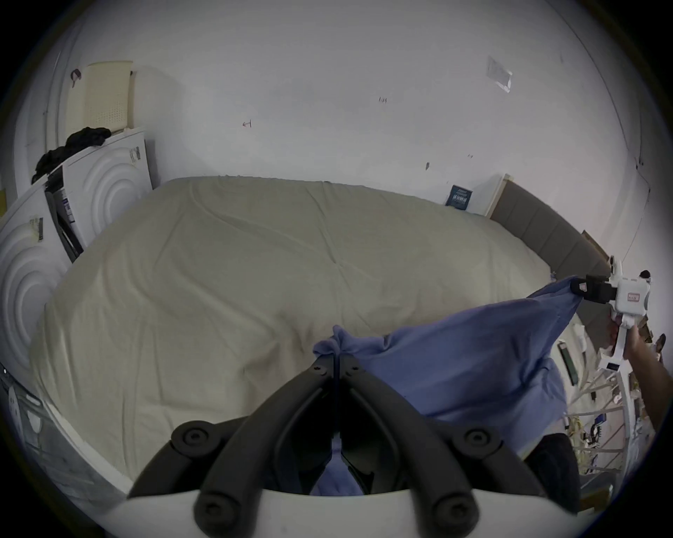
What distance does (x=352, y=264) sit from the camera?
1.476 ft

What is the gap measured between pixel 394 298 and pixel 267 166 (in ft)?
3.07

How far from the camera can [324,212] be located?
2.074ft

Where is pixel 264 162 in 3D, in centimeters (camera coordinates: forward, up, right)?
(90.1, 56.0, -37.5)

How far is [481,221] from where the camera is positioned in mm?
928

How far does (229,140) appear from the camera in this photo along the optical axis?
0.79 meters

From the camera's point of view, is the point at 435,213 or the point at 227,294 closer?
the point at 227,294

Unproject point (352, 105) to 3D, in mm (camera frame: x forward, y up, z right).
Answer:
(743, 787, 78)

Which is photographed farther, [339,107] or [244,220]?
[339,107]

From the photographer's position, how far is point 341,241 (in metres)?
0.51

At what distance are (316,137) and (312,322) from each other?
0.91m

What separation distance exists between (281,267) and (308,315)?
0.13 meters

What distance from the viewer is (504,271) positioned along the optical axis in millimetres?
568

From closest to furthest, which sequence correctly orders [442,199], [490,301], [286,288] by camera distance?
[286,288], [490,301], [442,199]

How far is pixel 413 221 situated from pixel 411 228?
79mm

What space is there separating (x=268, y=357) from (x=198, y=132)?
1.17 m

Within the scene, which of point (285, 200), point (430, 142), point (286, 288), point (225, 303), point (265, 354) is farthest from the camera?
point (430, 142)

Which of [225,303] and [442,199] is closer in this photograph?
[225,303]

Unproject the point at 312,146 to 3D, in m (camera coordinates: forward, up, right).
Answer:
(0.872, 0.619, -0.123)

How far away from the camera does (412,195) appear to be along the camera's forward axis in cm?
102.2

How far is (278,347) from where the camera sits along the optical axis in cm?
27.9

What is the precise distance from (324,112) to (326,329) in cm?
96.0

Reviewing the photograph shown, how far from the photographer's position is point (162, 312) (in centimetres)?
26.7
